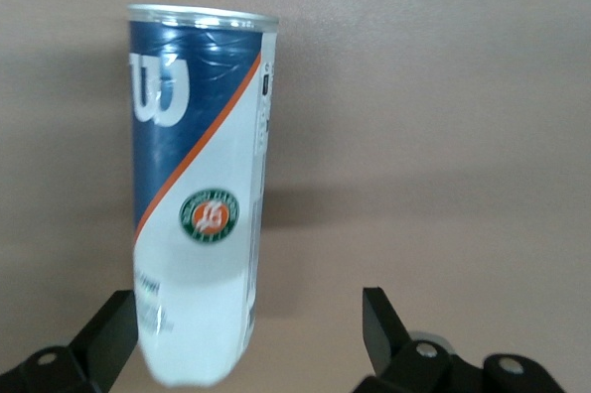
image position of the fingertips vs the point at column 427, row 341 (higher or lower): higher
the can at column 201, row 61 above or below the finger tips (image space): above
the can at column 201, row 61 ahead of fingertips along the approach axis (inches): 0.5
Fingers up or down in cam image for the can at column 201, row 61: up
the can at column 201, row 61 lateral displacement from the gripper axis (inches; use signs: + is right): -0.8
